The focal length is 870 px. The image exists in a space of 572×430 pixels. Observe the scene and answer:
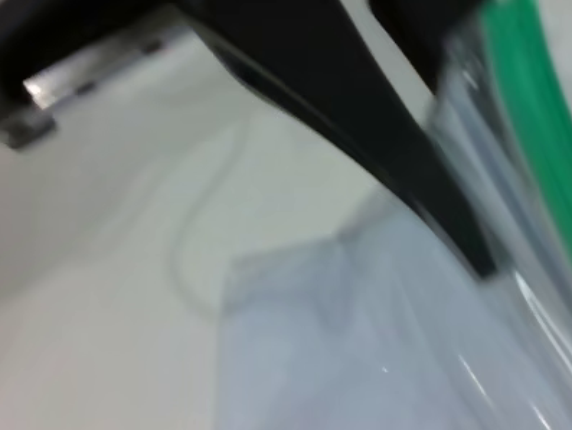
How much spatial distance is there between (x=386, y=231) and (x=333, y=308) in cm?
3.3

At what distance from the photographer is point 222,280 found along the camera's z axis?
1.126ft

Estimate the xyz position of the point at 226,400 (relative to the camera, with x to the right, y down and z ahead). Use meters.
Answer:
(-0.021, 0.066, 0.316)

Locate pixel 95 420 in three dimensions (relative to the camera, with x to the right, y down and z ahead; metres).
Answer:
(-0.073, 0.079, 0.345)

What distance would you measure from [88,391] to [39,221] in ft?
0.332

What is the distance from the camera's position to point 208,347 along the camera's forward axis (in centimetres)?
33.2

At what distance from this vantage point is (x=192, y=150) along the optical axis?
38.5 cm

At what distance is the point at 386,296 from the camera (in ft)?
0.985

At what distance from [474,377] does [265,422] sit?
0.077 metres

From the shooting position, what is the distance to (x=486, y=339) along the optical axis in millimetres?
272

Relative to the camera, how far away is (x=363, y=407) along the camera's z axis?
28.6 centimetres

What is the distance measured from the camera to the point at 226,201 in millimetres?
361

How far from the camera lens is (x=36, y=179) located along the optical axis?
43.7cm

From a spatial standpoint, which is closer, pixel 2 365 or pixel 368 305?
pixel 368 305

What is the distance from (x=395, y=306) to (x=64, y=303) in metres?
0.159

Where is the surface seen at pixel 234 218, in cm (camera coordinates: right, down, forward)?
(-2.1, 0.1, 35.5)

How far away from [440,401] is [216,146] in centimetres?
15.8

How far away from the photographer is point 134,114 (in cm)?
41.7

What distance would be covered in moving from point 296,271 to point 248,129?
0.249 feet
